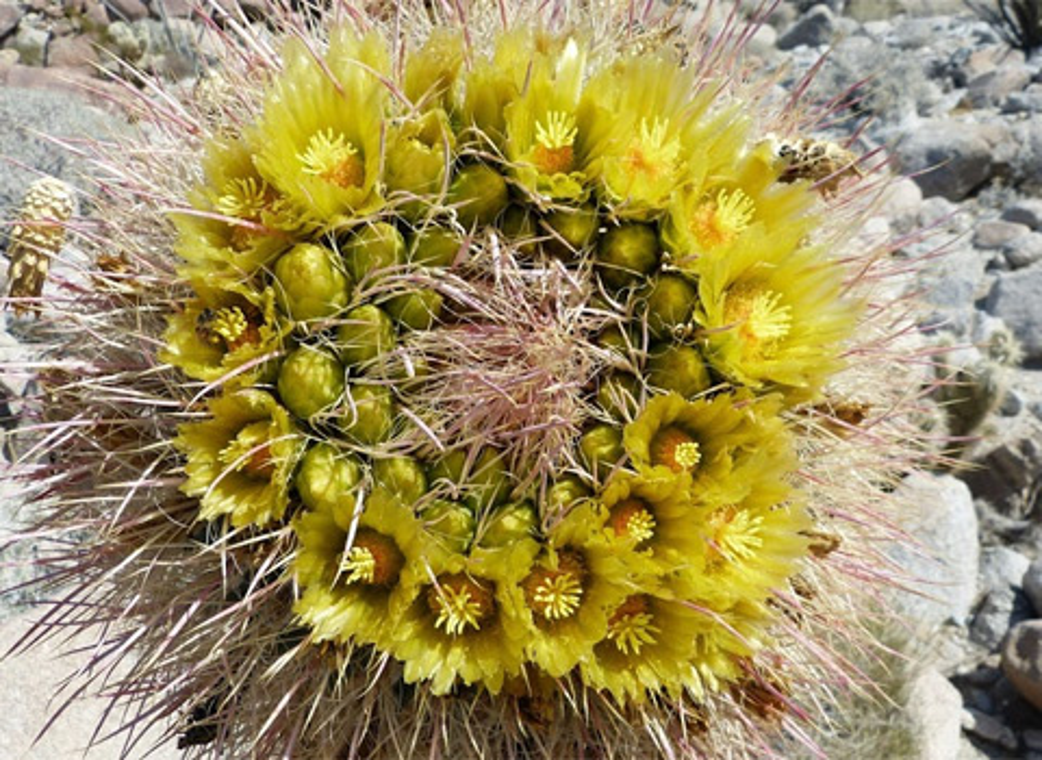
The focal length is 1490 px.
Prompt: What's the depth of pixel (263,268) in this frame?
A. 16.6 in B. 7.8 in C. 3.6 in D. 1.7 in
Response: A. 16.6 in

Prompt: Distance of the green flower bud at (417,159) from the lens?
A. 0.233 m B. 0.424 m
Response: B. 0.424 m

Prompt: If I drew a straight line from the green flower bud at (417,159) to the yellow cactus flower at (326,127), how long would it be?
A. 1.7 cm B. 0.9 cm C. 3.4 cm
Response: C. 3.4 cm

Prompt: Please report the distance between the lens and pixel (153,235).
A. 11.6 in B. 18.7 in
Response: B. 18.7 in

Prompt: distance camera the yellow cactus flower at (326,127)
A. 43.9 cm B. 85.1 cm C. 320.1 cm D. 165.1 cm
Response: A. 43.9 cm

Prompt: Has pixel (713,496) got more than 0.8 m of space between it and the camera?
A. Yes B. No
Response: B. No

